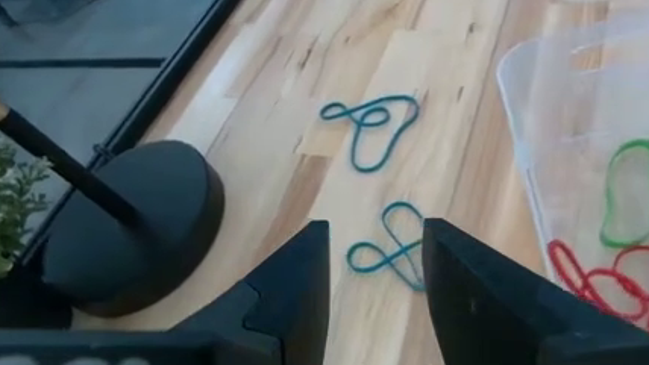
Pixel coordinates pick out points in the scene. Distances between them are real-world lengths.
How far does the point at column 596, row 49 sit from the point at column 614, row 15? Roughly 3.9 cm.
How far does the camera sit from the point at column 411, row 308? Roughly 28.8 cm.
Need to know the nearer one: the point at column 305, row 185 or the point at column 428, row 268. The point at column 428, row 268.
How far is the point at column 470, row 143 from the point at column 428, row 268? Roughly 25.8 cm.
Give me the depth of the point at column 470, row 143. Roughly 34.1 cm.
